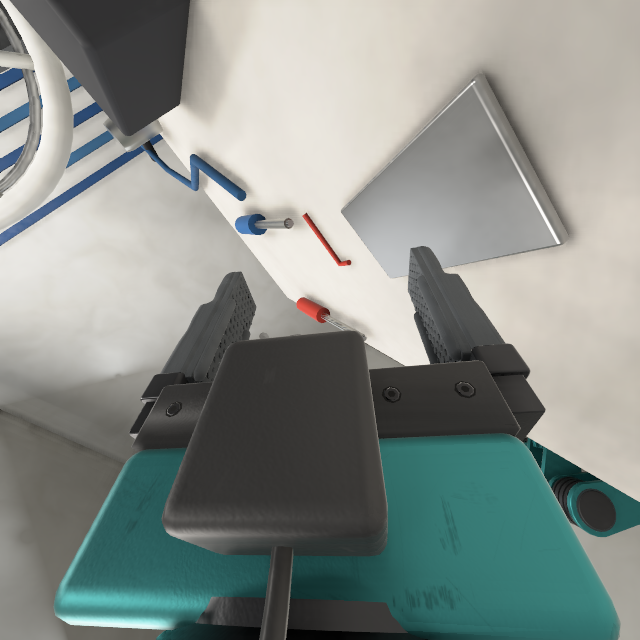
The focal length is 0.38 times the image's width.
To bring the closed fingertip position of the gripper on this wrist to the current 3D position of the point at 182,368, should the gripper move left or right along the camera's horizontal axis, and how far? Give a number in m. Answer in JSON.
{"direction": "left", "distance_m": 0.056}

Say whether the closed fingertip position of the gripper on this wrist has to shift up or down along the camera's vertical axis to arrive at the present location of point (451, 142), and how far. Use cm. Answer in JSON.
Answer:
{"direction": "up", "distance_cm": 7.9}

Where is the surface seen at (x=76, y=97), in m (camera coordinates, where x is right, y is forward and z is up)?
(-1.966, 2.123, 1.797)

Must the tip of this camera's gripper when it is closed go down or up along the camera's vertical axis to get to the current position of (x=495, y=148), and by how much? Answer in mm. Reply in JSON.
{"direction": "up", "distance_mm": 66}

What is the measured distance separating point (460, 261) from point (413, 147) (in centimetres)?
9.2

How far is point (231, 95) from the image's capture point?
31.1 centimetres

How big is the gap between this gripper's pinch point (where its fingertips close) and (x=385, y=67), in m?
0.133

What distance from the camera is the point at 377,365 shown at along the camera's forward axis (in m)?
3.416

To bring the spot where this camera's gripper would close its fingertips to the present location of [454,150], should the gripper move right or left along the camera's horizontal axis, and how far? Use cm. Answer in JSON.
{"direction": "right", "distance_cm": 7.5}

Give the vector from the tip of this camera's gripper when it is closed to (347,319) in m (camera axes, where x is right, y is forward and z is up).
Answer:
(0.061, 0.460, -0.022)

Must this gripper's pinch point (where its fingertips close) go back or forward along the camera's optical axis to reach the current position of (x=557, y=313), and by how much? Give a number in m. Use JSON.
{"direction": "forward", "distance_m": 0.031}

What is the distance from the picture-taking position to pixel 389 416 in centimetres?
6.3

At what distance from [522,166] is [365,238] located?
0.168m

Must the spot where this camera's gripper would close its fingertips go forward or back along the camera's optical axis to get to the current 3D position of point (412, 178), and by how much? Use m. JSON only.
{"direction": "forward", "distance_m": 0.033}

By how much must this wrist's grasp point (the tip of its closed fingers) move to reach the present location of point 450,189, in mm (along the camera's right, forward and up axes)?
(82, 17, 62)

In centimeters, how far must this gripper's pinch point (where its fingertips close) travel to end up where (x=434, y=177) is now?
10.4

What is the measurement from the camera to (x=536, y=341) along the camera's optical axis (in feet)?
0.725

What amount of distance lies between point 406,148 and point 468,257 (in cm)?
9.1

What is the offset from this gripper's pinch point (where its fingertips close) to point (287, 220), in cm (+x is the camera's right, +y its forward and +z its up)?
(-5.3, 24.3, 12.7)

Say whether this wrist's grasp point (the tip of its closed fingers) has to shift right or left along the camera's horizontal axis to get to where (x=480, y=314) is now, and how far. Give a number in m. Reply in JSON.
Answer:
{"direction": "right", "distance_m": 0.055}
